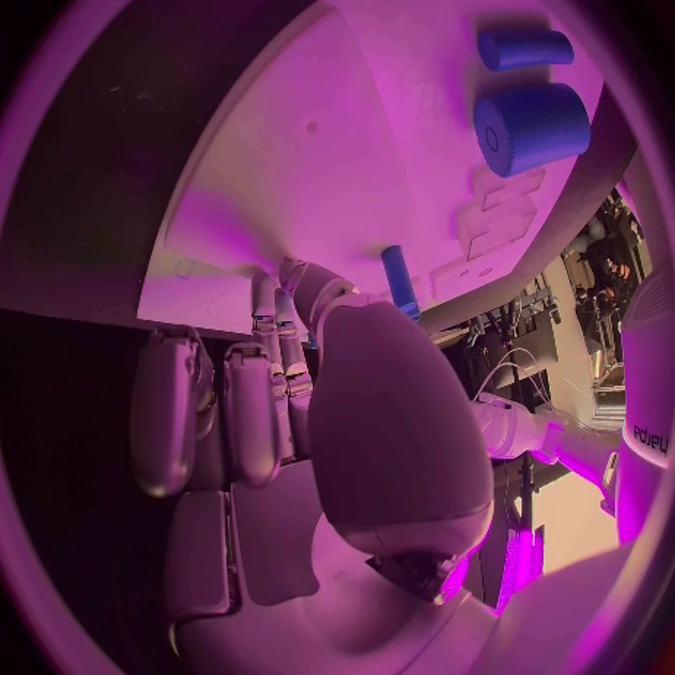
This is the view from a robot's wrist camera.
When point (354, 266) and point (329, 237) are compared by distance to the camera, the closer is point (329, 237).
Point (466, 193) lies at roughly 110 mm from the camera.
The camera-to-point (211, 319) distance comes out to 186 mm.
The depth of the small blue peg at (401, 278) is 128 mm.
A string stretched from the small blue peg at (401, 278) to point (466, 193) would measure 73 mm.
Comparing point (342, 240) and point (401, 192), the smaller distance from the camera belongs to point (401, 192).
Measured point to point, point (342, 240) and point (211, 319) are 155 mm apart.
